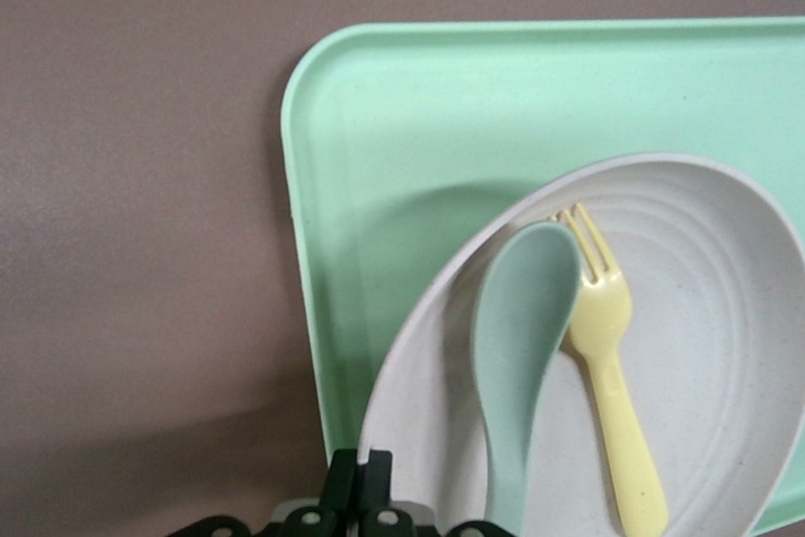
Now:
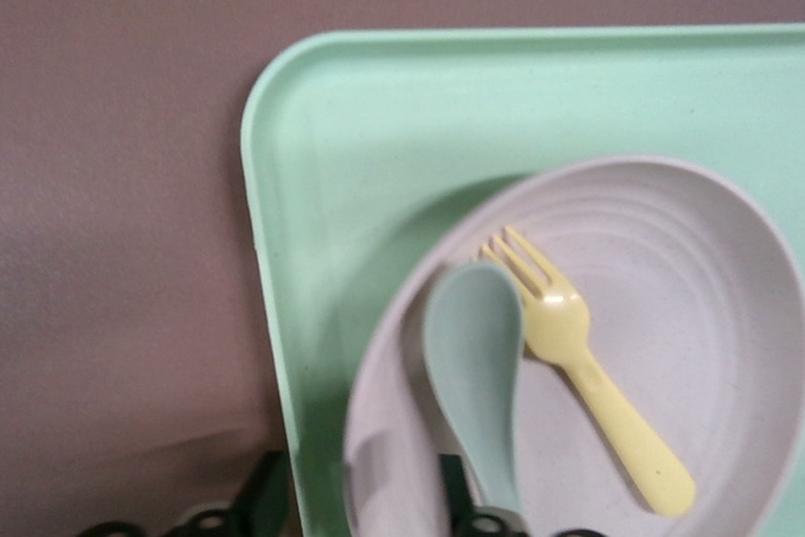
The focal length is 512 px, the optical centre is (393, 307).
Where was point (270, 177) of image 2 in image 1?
[305, 152]
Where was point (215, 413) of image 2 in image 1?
[250, 364]
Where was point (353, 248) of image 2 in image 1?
[376, 218]
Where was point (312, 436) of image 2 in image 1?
[336, 386]
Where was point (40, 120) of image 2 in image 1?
[105, 99]
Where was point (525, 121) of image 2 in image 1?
[532, 107]
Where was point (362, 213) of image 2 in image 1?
[384, 187]
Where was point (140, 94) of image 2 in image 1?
[191, 77]
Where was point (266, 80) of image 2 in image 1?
[304, 67]
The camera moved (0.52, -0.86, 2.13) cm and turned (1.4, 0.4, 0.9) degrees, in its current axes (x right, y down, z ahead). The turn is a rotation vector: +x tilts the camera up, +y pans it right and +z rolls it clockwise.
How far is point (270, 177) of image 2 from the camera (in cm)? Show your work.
Same point in image 1: (305, 152)
Lens distortion: small
Without the rotation = (305, 152) rotated by (-1.4, -0.4, -0.9) degrees = (300, 167)
Parallax in x = 300 - 270 = 30 px
Pixels from centre = 300 - 393 = -93 px
Depth = (focal length × move right - pixels from centre × move ahead) / parallax = (512 × 0.52 - (-93) × 2.13) / 30 = (266.24 - (-198.09)) / 30 = 464.33 / 30 = 15.5 cm
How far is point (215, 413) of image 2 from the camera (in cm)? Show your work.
Same point in image 1: (250, 364)
Lens distortion: small
Without the rotation = (250, 364) rotated by (-1.4, -0.4, -0.9) degrees = (247, 379)
Parallax in y = 379 - 413 = -34 px
Pixels from centre = 379 - 307 = 72 px
Depth = (focal length × move down - pixels from centre × move ahead) / parallax = (512 × (-0.86) - 72 × 2.13) / (-34) = (-440.32 - 153.36) / (-34) = -593.68 / (-34) = 17.5 cm
